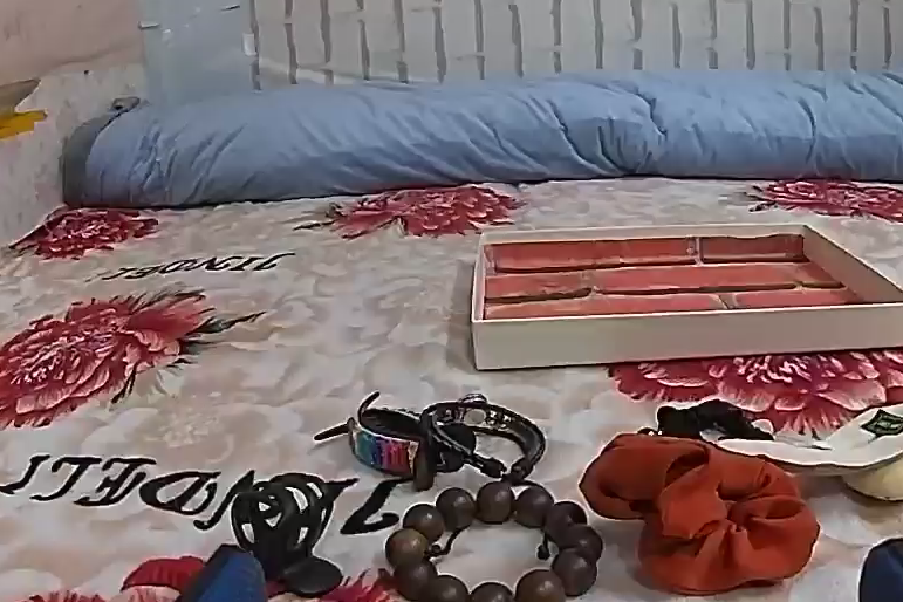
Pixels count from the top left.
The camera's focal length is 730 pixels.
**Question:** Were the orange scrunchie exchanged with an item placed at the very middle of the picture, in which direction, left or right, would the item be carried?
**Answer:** right

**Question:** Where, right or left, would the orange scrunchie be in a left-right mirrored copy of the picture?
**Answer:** left

